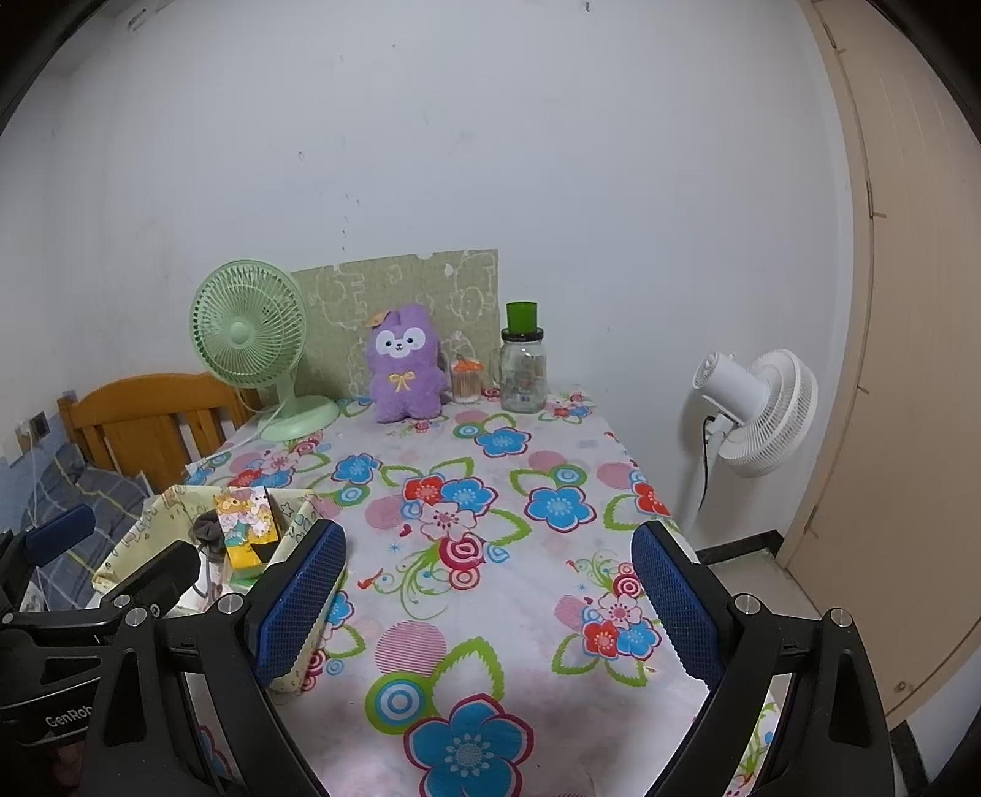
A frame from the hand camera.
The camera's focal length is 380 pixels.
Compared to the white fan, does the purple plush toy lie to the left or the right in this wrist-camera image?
Left
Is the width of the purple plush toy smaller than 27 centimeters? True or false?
True
